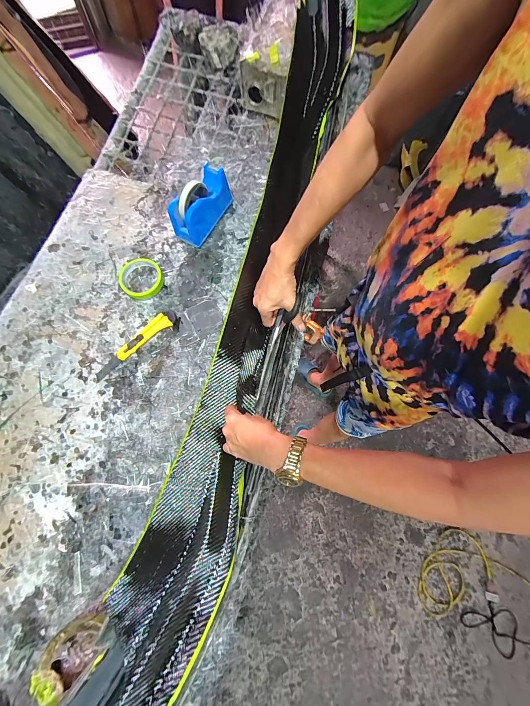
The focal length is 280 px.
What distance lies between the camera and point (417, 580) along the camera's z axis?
1134 mm

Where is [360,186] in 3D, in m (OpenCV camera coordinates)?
(0.138, -0.239, 0.413)

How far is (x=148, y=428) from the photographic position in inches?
22.08

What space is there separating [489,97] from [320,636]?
1557 millimetres

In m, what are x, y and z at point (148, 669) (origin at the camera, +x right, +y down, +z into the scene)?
(-0.143, 0.393, 0.339)

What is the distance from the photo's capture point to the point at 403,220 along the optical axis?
0.350m

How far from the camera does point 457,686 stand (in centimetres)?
105.4

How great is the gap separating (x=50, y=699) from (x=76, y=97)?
6.204ft

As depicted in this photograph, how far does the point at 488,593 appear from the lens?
114.2cm

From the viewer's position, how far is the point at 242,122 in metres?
0.779

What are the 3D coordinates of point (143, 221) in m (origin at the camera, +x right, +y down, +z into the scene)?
(-0.291, -0.315, 0.696)

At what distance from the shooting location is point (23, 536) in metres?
0.506

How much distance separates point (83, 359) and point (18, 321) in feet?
0.537

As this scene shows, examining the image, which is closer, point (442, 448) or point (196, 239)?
point (196, 239)

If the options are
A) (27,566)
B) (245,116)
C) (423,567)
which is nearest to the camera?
(27,566)

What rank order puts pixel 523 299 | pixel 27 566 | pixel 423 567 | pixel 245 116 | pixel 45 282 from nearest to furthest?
pixel 523 299, pixel 27 566, pixel 45 282, pixel 245 116, pixel 423 567

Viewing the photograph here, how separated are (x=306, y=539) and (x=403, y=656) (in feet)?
1.835

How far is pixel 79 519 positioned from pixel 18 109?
146.2 cm

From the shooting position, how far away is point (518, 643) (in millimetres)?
1122

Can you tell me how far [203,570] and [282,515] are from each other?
90.9 cm

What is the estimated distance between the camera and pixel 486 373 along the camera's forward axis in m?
0.280

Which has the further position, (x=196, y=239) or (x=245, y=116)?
(x=245, y=116)

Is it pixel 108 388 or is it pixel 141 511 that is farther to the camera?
pixel 108 388
